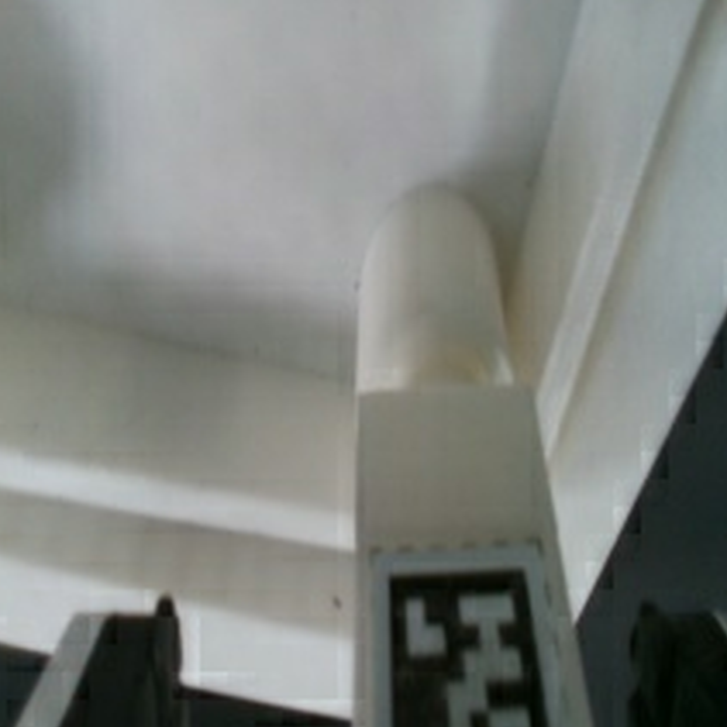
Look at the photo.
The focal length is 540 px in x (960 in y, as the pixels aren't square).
The camera sees the spot at pixel (404, 618) at a depth of 8 centimeters.
The camera sees the spot at pixel (501, 80) at a depth of 11 centimeters.
The camera sees the spot at pixel (346, 160) at a depth of 12 centimeters.
The camera sees the spot at pixel (208, 246) at a depth of 13 centimeters.
The camera sees the spot at pixel (590, 170) at a depth of 10 centimeters.
The camera sees the spot at pixel (304, 384) at a depth of 14 centimeters.
Along the camera's viewing axis, the spot at pixel (525, 473) is 9 centimeters out.
Taking depth into account, the spot at pixel (590, 170) and the spot at pixel (346, 160) are 5 centimeters apart.
